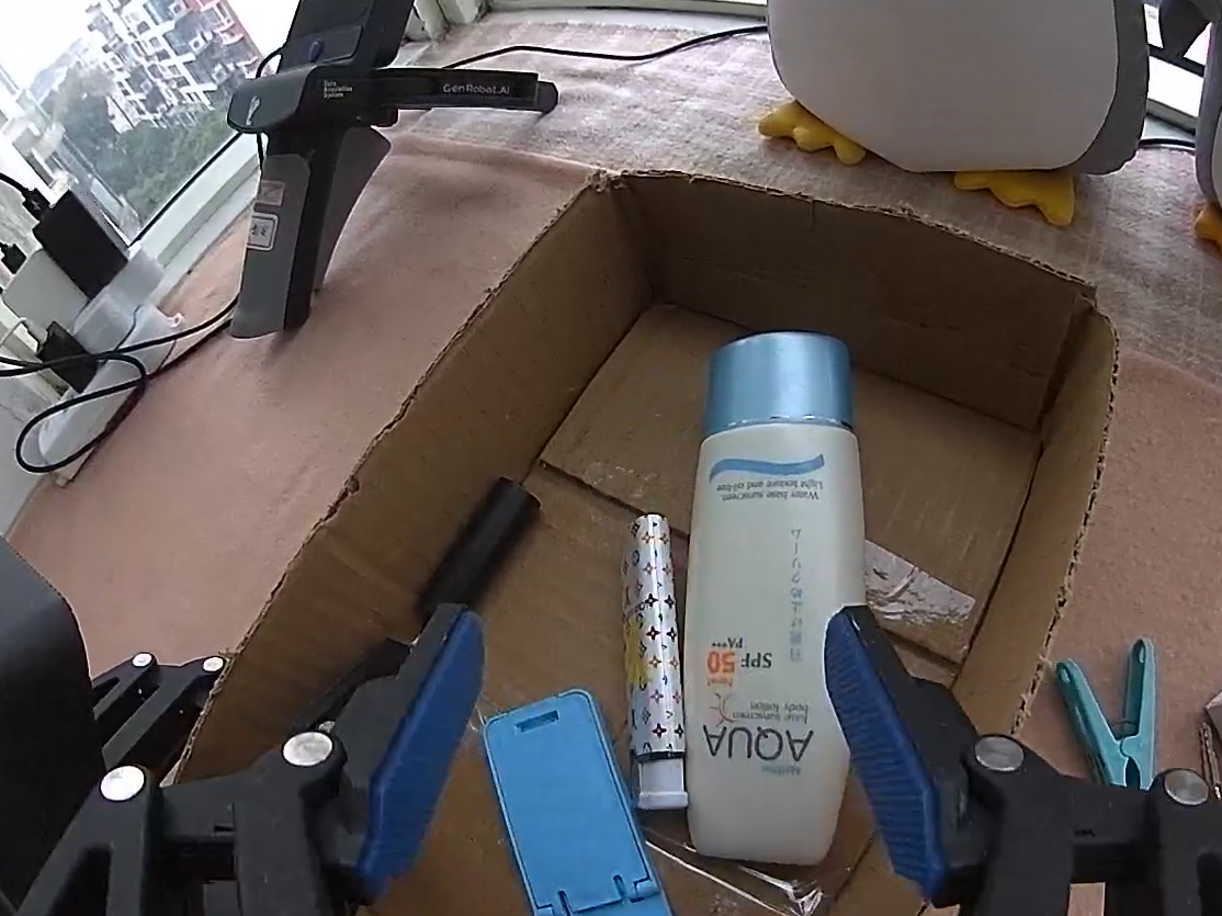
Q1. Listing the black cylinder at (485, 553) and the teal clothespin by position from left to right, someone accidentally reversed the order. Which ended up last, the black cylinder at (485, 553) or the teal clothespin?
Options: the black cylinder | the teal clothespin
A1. the black cylinder

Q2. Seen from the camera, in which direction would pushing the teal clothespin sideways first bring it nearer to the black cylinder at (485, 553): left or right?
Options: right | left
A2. left

